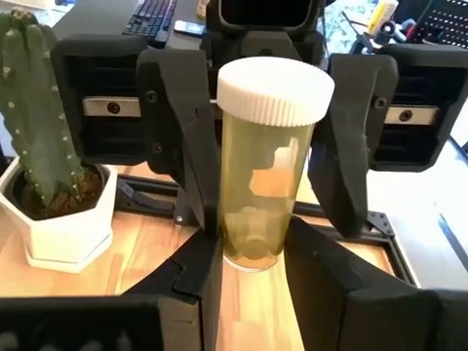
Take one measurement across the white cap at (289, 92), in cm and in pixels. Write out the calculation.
True size ~ 2.7 cm
Opposite edges: (217, 85), (330, 97)
Apparent size = sqrt((330 - 217)**2 + (97 - 85)**2) = 114 px
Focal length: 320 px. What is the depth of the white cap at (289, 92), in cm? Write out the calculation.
Depth = focal length * true size / apparent size = 320 * 2.7 / 114 = 7.6 cm
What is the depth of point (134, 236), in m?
0.529
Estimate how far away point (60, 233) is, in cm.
38.5
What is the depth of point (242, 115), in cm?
7.4
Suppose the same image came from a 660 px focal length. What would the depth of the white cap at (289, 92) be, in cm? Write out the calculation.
Depth = focal length * true size / apparent size = 660 * 2.7 / 114 = 15.6 cm
